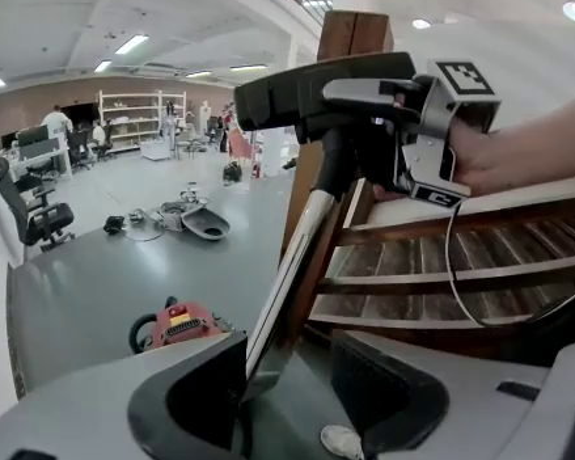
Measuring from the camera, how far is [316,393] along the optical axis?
2.546 feet

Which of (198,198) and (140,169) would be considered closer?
(198,198)

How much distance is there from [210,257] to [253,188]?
1950 millimetres

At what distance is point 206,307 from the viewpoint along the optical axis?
1068 mm

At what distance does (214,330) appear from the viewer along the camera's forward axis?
0.565 m

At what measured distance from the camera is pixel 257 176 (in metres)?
3.678

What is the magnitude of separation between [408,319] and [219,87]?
23.781ft

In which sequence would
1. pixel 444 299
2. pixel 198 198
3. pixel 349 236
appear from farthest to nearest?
pixel 198 198, pixel 444 299, pixel 349 236

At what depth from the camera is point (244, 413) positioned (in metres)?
0.666

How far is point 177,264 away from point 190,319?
0.900 m

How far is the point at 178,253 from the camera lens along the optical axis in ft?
4.707

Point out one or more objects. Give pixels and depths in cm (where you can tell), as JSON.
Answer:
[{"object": "nozzle", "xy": [317, 97], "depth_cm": 21.5}, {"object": "wand", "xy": [288, 279]}]

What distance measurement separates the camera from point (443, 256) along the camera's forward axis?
117.2 centimetres

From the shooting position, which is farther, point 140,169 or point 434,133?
point 140,169

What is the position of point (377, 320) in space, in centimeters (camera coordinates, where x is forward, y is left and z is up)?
(79.7, -40.6, -40.6)

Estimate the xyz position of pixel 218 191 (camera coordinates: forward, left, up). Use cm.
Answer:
(284.3, 103.0, 56.7)

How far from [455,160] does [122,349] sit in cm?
130.5

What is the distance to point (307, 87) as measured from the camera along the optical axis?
0.221 metres
